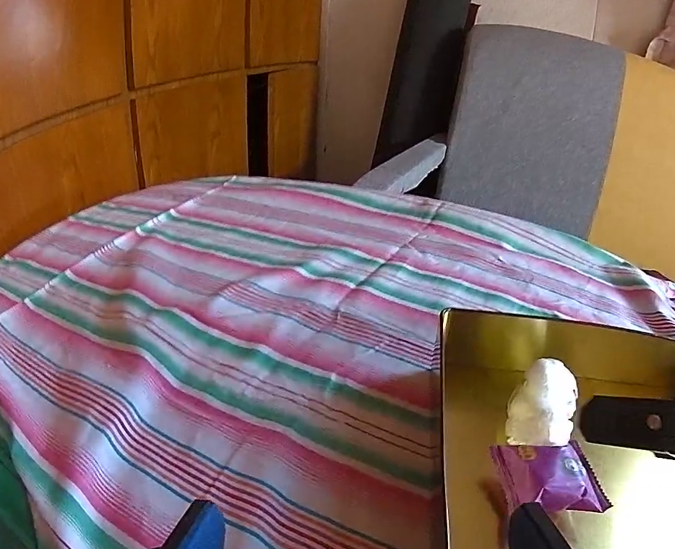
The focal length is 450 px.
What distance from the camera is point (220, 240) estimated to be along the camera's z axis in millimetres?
517

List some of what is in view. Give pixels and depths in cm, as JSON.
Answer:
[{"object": "striped cloth", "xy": [224, 349], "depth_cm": 34.6}]

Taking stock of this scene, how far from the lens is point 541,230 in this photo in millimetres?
527

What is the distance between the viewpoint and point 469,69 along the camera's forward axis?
0.976m

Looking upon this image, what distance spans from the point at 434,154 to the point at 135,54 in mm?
672

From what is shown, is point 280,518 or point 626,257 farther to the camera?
point 626,257

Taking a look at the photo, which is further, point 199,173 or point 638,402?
point 199,173

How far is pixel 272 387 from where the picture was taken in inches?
12.14

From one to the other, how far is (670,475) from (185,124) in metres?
1.026

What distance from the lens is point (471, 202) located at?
104.4 cm

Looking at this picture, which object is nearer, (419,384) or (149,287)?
(419,384)

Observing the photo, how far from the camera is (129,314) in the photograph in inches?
14.77

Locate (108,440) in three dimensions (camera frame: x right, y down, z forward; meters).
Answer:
(-0.153, 0.100, 0.249)

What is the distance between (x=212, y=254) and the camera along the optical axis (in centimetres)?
48.7

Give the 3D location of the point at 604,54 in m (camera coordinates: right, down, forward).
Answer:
(0.595, -0.566, 0.823)

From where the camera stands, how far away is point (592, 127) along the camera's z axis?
0.864 m

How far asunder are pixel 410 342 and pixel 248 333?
0.134 m

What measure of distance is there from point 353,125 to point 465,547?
54.42 inches
